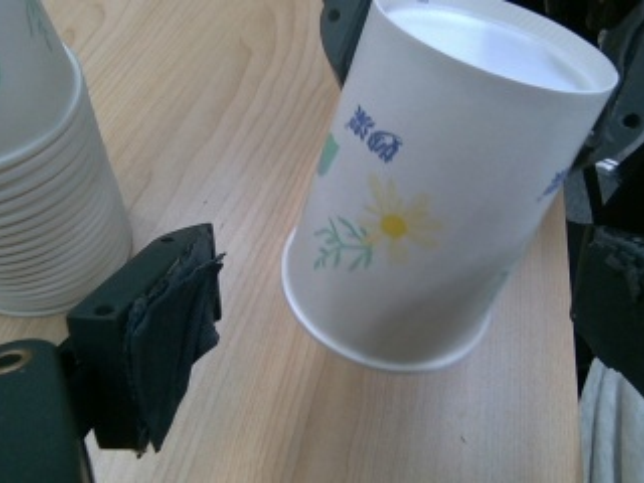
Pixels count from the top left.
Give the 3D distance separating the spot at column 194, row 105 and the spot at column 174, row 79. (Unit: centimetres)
2.6 cm
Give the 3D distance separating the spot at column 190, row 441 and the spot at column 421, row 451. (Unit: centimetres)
10.1 cm
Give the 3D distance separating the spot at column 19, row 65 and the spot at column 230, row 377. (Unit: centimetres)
13.8 cm
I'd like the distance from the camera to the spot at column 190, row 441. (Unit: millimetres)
182 mm
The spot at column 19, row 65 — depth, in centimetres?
11.8 cm
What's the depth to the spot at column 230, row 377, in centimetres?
19.8 cm
